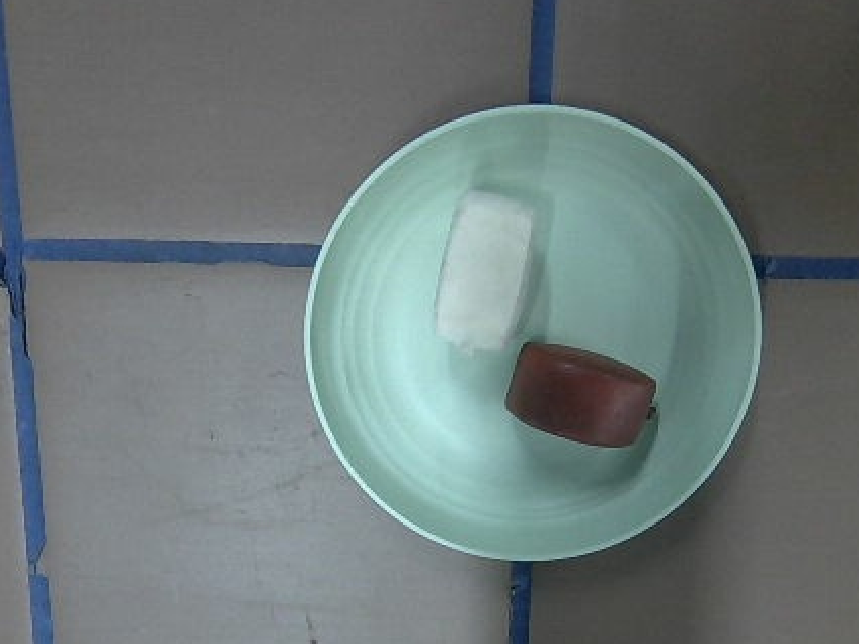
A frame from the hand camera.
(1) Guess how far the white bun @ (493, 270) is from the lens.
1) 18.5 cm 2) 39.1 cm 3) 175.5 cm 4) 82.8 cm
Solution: 2
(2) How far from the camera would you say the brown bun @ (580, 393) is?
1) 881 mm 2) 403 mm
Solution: 2
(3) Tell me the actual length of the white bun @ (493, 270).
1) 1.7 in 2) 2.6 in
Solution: 2
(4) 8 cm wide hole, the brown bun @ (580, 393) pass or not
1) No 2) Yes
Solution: 2
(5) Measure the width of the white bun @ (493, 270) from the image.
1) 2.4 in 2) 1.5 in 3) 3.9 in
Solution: 2
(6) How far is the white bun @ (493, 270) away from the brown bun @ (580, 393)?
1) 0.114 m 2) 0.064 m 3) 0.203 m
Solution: 2
